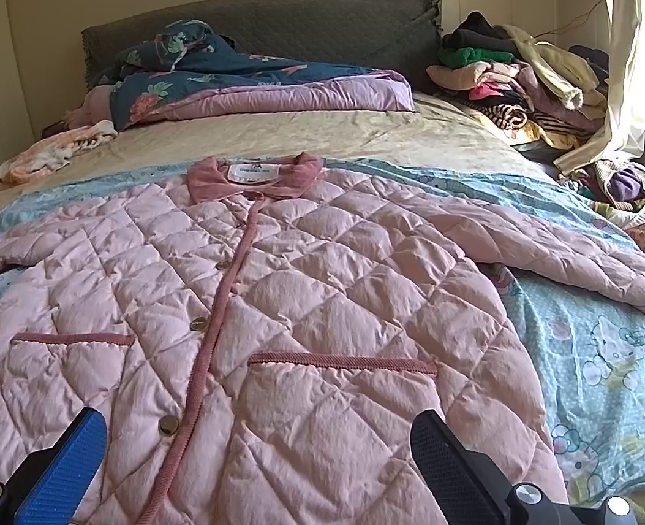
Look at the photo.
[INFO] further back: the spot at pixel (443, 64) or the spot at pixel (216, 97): the spot at pixel (443, 64)
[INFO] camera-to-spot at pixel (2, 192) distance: 0.8 m
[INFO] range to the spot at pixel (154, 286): 0.4 m
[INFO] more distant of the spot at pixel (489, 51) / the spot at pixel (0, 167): the spot at pixel (489, 51)
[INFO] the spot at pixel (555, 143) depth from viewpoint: 1.5 m
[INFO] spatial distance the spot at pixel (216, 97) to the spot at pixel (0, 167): 0.9 m
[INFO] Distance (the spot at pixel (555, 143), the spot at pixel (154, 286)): 1.9 m
